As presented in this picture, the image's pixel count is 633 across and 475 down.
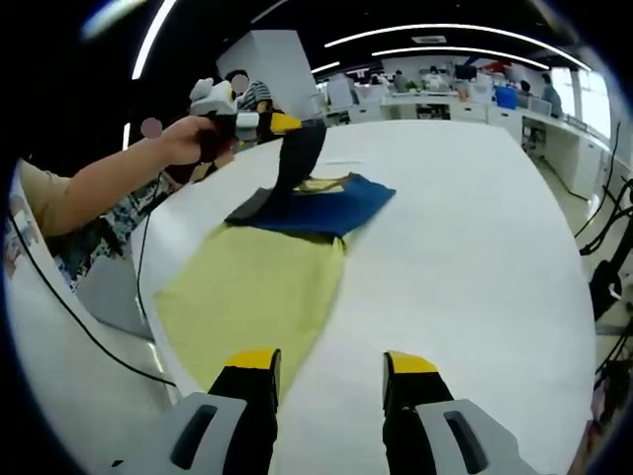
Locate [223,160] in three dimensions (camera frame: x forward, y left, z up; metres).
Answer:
(1.252, 0.723, 0.638)

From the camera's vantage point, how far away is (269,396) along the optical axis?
0.204 feet

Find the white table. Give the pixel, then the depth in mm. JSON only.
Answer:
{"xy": [475, 228], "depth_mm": 199}

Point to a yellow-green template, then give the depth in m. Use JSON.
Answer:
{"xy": [247, 292], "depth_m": 0.246}

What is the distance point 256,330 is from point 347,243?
0.147m

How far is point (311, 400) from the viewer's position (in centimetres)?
13.9

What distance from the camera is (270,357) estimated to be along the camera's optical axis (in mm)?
86

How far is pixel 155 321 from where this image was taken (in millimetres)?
271

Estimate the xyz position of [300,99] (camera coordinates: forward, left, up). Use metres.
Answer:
(2.468, 0.372, 2.226)

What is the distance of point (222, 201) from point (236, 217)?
234 mm

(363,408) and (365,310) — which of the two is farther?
(365,310)

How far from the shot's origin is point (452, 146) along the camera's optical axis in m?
0.418

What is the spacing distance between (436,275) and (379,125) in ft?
2.786

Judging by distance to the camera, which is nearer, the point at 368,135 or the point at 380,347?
the point at 380,347

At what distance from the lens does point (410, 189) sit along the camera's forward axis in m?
0.309

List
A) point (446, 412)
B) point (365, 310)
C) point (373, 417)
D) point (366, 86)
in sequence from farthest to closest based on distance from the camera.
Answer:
point (366, 86), point (365, 310), point (373, 417), point (446, 412)

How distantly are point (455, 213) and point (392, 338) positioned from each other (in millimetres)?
180

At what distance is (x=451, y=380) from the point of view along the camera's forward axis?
0.371 ft

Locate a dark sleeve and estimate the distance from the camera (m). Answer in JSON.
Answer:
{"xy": [300, 156], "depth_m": 0.270}

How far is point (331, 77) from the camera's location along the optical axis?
1.825 metres

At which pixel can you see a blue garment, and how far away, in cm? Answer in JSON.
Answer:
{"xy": [326, 205], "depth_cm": 33.9}
